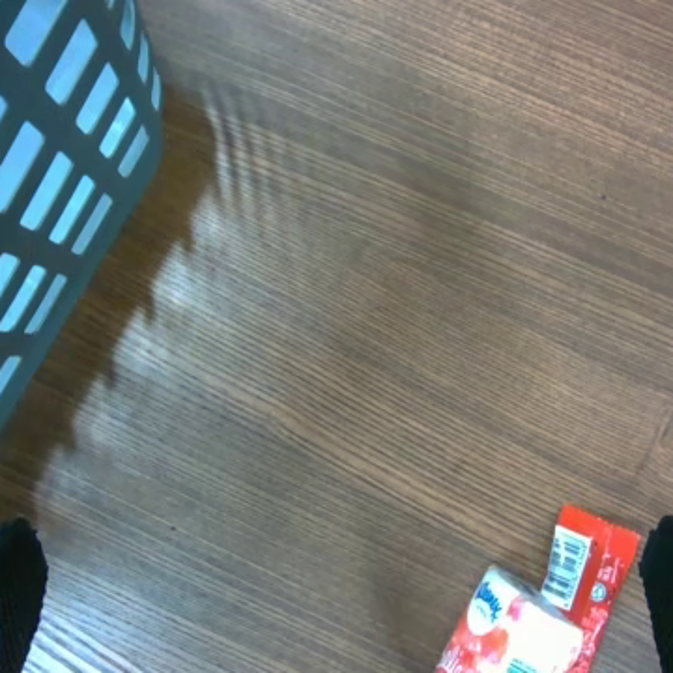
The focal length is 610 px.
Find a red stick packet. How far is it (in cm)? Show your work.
Pixel: (593, 554)
Opposite edges: (546, 579), (611, 605)
Apparent span = sqrt((611 - 546)^2 + (605 - 579)^2) = 70 px
Physical span ≈ 3.0 cm
Depth = focal length * physical span / apparent span = 610 * 3.0 / 70 = 26.1 cm
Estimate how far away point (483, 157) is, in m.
0.296
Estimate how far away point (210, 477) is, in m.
0.281
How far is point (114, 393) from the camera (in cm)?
28.6
